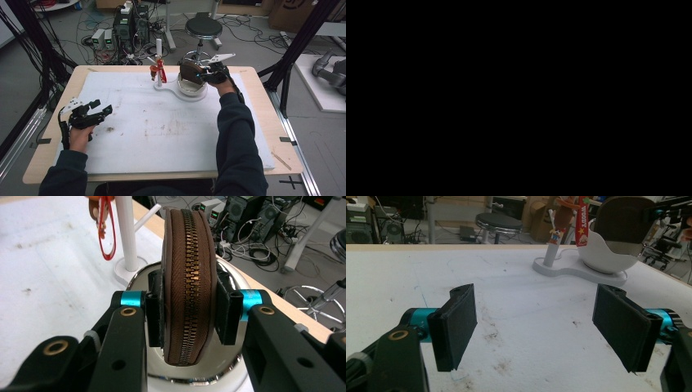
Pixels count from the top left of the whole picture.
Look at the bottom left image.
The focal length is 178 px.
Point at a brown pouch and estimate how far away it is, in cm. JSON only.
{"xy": [188, 277], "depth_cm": 9.3}
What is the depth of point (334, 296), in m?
0.818
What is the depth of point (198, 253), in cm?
9.7
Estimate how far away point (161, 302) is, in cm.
8.6
